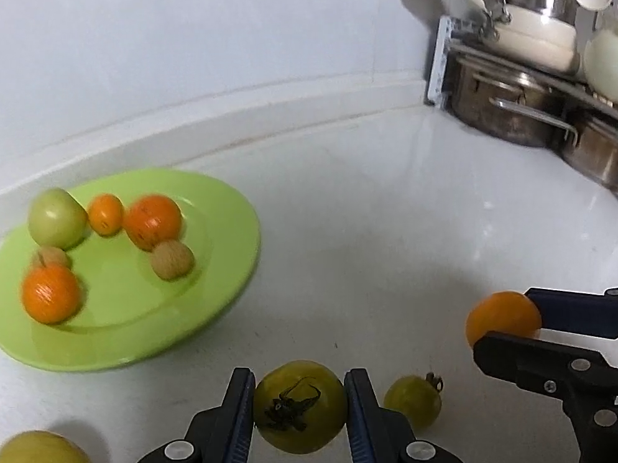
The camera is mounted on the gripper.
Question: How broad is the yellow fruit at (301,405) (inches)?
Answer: 1.1 in.

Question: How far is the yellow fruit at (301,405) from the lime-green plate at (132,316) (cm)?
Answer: 16.4 cm.

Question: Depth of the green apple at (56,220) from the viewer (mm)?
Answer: 243 mm.

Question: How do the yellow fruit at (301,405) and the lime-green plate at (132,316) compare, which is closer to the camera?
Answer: The yellow fruit.

